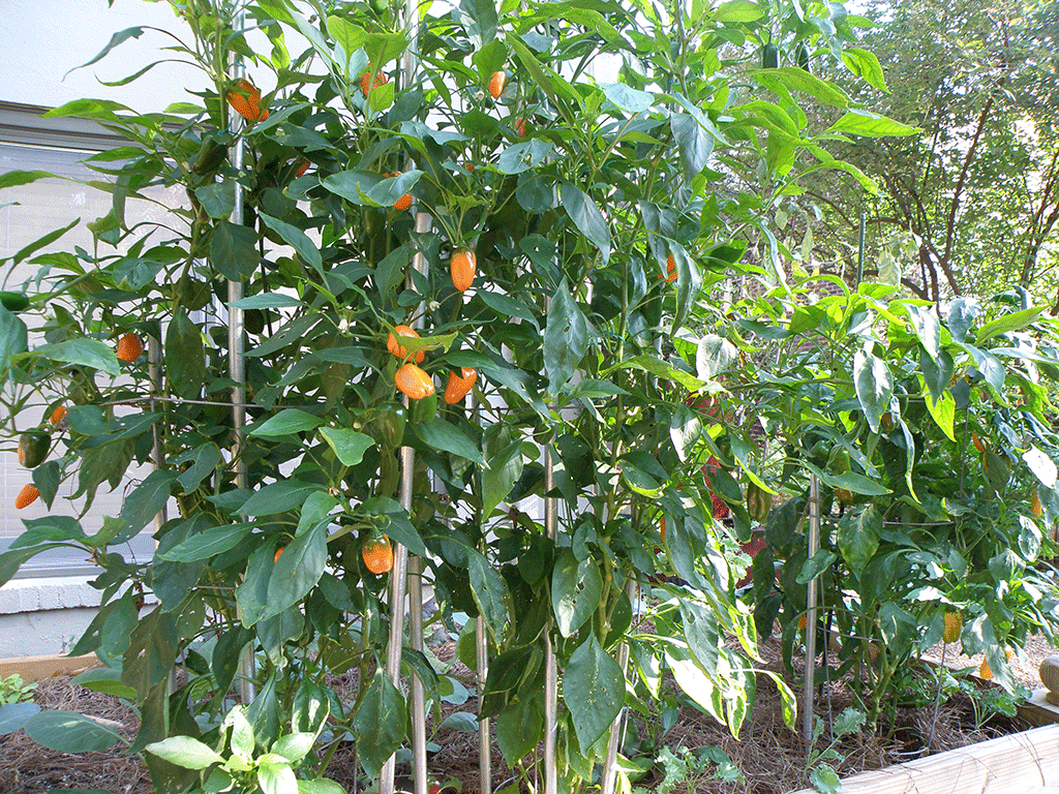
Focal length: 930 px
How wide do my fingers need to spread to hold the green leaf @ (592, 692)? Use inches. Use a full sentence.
Measured across, the green leaf @ (592, 692) comes to 3 in.
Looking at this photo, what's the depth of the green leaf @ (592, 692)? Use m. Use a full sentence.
The camera is separated from the green leaf @ (592, 692) by 1.03 m.
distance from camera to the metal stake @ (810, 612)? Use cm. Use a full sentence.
Seen from the camera, the metal stake @ (810, 612) lies at a depth of 154 cm.
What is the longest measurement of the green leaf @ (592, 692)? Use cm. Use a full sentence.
The real-world length of the green leaf @ (592, 692) comes to approximately 13 cm.
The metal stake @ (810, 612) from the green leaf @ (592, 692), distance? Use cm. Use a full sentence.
The distance of the metal stake @ (810, 612) from the green leaf @ (592, 692) is about 65 cm.
